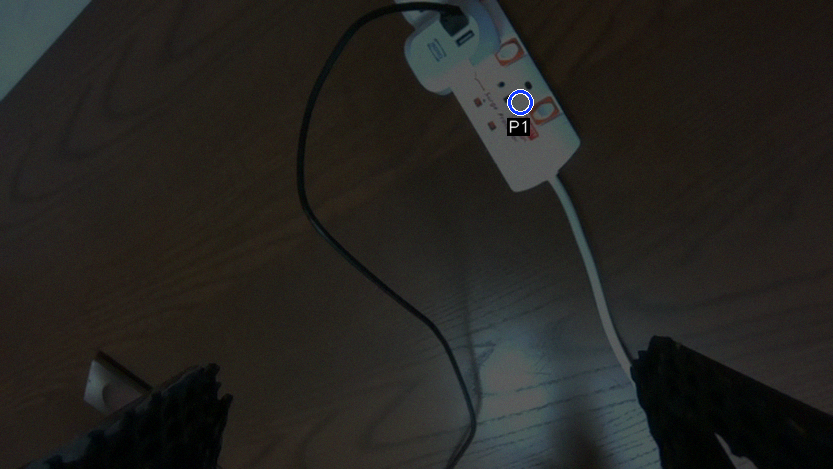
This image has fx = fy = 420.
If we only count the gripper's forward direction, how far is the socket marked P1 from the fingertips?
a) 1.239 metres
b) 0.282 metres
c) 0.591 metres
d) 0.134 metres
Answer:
b)
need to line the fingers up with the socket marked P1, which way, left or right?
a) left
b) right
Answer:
b)
